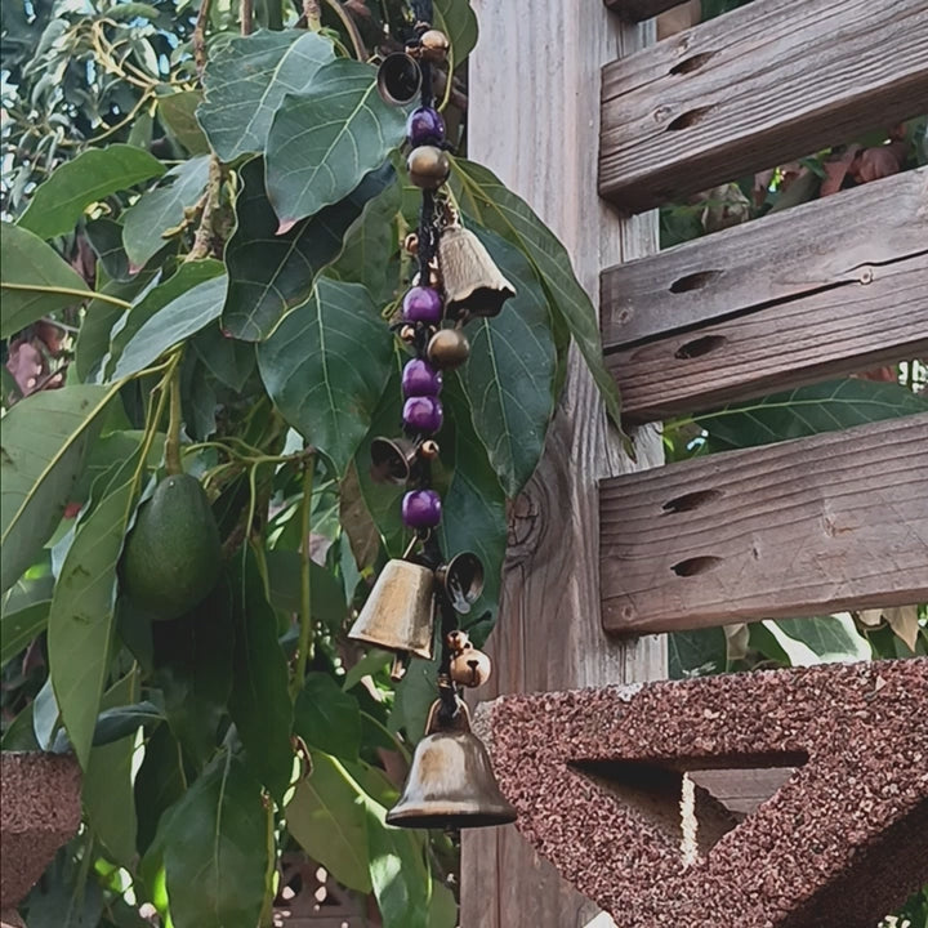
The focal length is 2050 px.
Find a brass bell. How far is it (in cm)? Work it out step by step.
Location: (450, 780)
Edges: (451, 828), (458, 700)
Size in pixels = √((458 - 451)² + (828 - 700)²) = 128 px
True size ≈ 6.0 cm
Depth = focal length × true size / size in pixels = 2050 × 6.0 / 128 = 96.1 cm
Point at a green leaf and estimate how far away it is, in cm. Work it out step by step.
Location: (89, 605)
Edges: (81, 764), (115, 463)
Size in pixels = √((115 - 81)² + (764 - 463)²) = 303 px
True size ≈ 14.9 cm
Depth = focal length × true size / size in pixels = 2050 × 14.9 / 303 = 100.8 cm
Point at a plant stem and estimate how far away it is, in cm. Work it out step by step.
Location: (306, 574)
Edges: (295, 692), (311, 458)
Size in pixels = √((311 - 295)² + (692 - 458)²) = 235 px
True size ≈ 14.7 cm
Depth = focal length × true size / size in pixels = 2050 × 14.7 / 235 = 128.2 cm
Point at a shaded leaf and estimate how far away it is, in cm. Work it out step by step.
Location: (328, 367)
Edges: (333, 282), (338, 473)
Size in pixels = √((338 - 333)² + (473 - 282)²) = 191 px
True size ≈ 10.0 cm
Depth = focal length × true size / size in pixels = 2050 × 10.0 / 191 = 107.3 cm
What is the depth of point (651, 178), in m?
1.325
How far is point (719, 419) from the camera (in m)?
1.384
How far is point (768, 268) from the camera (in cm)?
124.0
